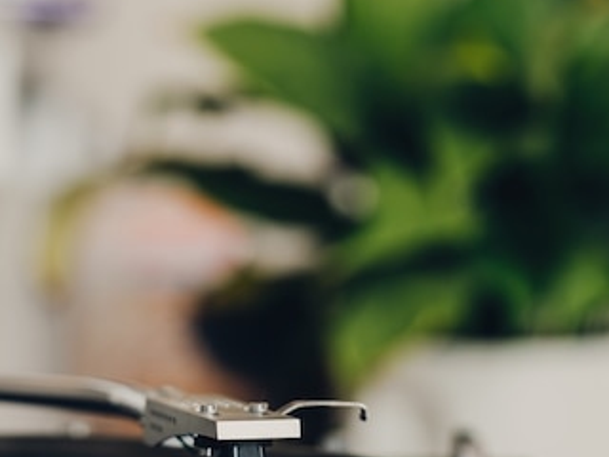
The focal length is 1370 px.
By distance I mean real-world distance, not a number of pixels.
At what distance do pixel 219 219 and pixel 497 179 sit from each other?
2.26 ft

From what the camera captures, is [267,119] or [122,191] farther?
[267,119]

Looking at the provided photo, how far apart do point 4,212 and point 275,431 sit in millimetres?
1130

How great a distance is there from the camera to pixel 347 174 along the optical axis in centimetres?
156

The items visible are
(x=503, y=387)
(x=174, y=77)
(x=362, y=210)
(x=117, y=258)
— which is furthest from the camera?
(x=174, y=77)

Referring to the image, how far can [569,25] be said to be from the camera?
1370 millimetres

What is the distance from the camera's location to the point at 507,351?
126cm

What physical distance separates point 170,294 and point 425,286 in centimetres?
57

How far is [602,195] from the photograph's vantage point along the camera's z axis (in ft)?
4.40

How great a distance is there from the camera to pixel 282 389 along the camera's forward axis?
159cm

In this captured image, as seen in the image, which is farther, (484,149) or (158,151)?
(158,151)

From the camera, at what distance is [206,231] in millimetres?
1885

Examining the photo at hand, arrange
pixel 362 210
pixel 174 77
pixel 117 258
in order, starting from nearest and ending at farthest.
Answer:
pixel 362 210, pixel 117 258, pixel 174 77

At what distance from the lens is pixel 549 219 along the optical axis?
1.28m

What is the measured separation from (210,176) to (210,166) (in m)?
0.01

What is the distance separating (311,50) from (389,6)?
89 mm

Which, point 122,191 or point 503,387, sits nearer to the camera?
point 503,387

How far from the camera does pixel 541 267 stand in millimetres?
1299

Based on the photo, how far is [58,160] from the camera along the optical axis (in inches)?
89.5

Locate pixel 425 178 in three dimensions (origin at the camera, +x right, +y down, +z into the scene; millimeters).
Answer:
(118, -49, 1335)

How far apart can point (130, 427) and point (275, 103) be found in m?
0.36

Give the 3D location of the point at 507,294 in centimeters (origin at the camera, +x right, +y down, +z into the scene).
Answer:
(20, 6, 132)

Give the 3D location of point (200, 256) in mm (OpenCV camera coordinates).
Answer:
(-138, 37, 1833)
